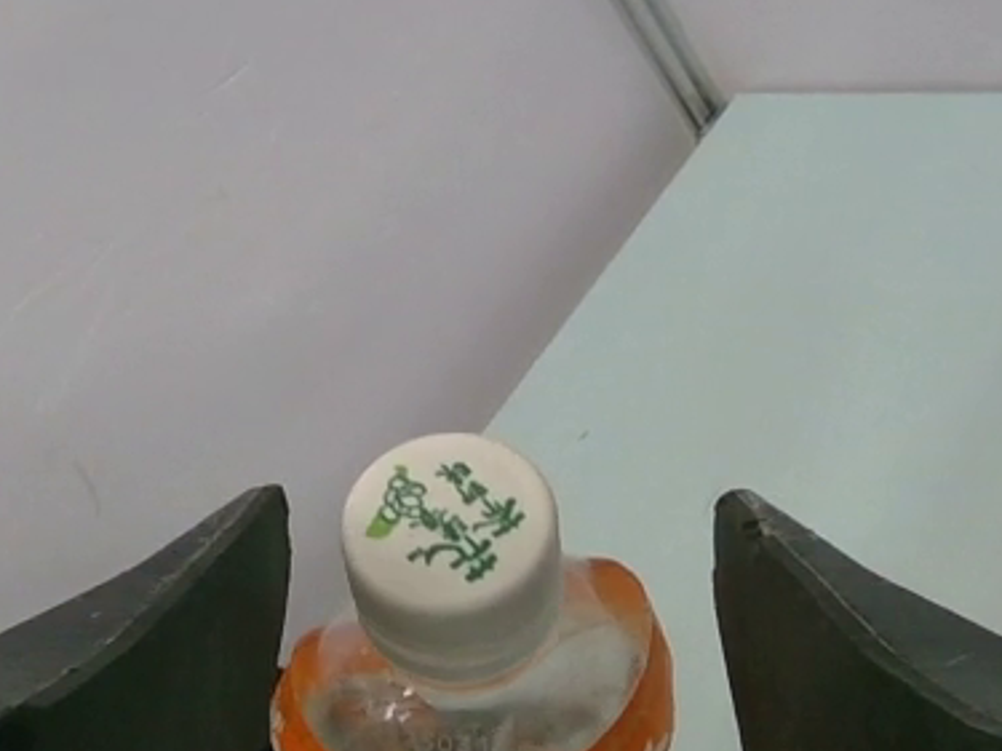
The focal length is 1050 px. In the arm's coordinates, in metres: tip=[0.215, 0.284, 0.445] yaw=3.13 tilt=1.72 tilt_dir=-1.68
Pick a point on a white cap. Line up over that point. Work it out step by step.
White cap: pixel (450, 525)
Spot straight below the gripper: (497, 515)
Offset right in the picture ≈ -0.004 m
Offset up in the picture ≈ -0.003 m
Picture right, in the arm's axes = (cos(yaw), sin(yaw)) = (cos(3.13), sin(3.13)) = (-1.000, 0.012)
Picture up, in the arm's axes = (-sin(yaw), cos(yaw)) = (-0.012, -1.000)
Move = offset right × picture right + offset up × picture up = -0.004 × (-1.000, 0.012) + (-0.003) × (-0.012, -1.000) = (0.004, 0.003) m
Target = tip + move = (0.215, 0.284) + (0.004, 0.003) = (0.219, 0.287) m
Distance to move = √(0.004² + 0.003²) = 0.005 m
Lined up before moving (within 0.02 m)? 0.005 < 0.02, so yes
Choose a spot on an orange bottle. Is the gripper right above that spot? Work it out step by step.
Orange bottle: pixel (474, 730)
Spot straight below the gripper: (497, 515)
Offset right in the picture ≈ -0.023 m
Offset up in the picture ≈ -0.012 m
Picture right, in the arm's axes = (cos(yaw), sin(yaw)) = (cos(3.13), sin(3.13)) = (-1.000, 0.012)
Picture up, in the arm's axes = (-sin(yaw), cos(yaw)) = (-0.012, -1.000)
Move = offset right × picture right + offset up × picture up = -0.023 × (-1.000, 0.012) + (-0.012) × (-0.012, -1.000) = (0.023, 0.012) m
Target = tip + move = (0.215, 0.284) + (0.023, 0.012) = (0.238, 0.296) m
Distance to move = √(0.023² + 0.012²) = 0.026 m
Lined up (within 0.02 m)? 0.026 ≥ 0.02, so no
